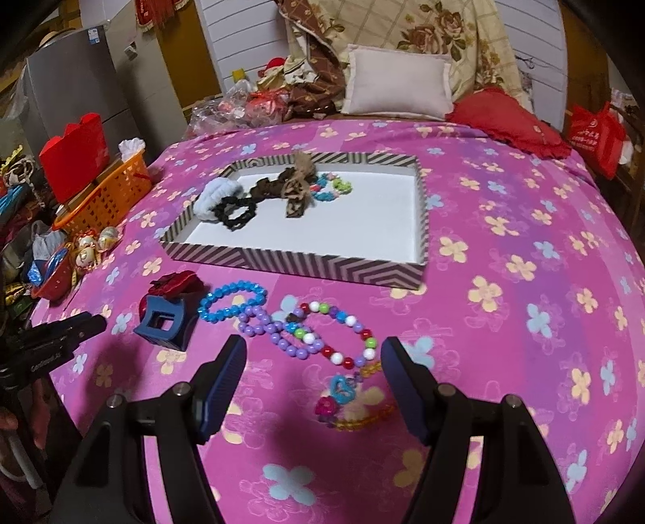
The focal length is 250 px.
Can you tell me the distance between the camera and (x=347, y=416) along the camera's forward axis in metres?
0.16

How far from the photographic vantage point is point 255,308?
0.22 metres

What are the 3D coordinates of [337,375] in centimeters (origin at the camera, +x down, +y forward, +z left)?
(7.6, 17.7, -2.0)

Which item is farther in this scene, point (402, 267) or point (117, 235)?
point (117, 235)

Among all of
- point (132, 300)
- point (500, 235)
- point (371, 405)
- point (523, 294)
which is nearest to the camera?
point (371, 405)

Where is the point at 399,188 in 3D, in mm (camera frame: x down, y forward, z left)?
(-125, 323, -127)

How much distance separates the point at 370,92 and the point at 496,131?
1.499ft

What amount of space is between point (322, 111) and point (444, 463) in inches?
38.41

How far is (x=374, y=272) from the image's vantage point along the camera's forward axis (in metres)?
0.21

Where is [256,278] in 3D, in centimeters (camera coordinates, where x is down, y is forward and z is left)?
(0.3, 26.3, 5.9)

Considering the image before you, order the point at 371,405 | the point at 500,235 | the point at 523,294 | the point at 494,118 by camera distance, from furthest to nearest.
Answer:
the point at 494,118
the point at 500,235
the point at 523,294
the point at 371,405

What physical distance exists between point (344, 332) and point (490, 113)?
747 mm

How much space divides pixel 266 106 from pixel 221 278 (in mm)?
814

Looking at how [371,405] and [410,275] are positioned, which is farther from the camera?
[410,275]

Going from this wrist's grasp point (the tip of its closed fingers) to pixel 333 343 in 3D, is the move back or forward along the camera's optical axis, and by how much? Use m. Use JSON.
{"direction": "forward", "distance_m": 0.071}

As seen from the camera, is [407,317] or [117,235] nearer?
[407,317]

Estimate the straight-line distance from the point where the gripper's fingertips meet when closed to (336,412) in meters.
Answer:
0.07

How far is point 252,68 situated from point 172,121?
691mm

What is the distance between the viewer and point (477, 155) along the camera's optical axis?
382 millimetres

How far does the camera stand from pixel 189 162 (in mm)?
598

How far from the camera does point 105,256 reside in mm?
388

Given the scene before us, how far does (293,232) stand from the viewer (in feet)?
0.98

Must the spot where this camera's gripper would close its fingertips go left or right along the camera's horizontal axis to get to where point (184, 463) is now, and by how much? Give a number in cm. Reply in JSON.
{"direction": "left", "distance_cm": 3.3}

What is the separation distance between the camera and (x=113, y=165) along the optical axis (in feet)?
1.38

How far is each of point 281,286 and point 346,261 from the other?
7.6cm

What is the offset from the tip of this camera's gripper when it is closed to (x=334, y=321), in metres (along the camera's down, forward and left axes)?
(0.004, 0.084, -0.019)

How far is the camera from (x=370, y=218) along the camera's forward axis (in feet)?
0.96
